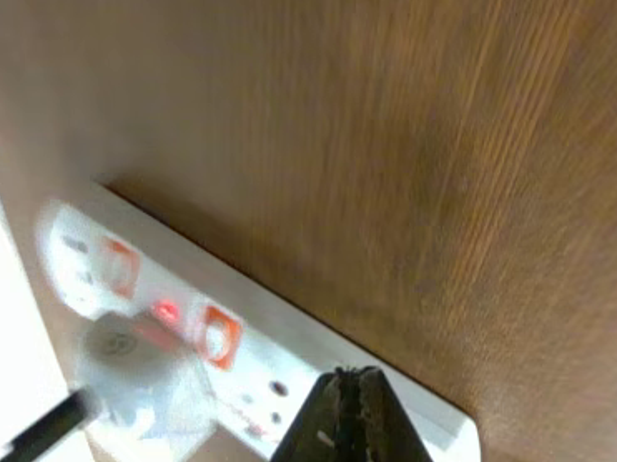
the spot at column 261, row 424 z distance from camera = 21.3 centimetres.
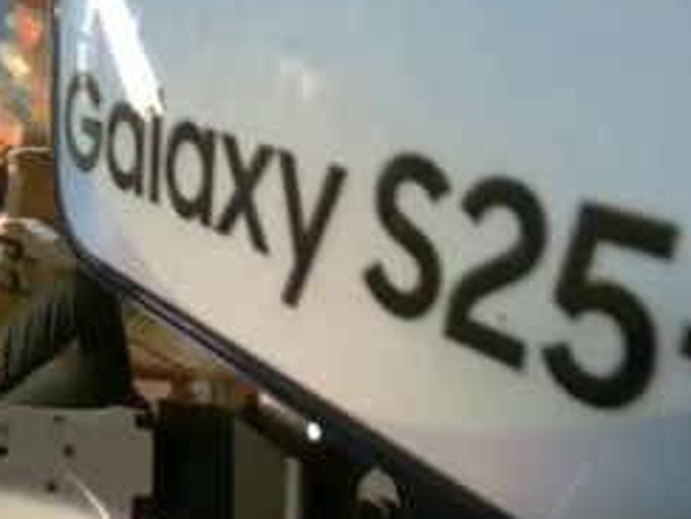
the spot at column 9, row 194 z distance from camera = 223.7 centimetres.
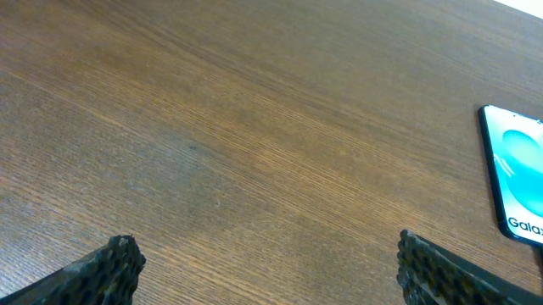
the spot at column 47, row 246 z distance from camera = 17.1 centimetres.
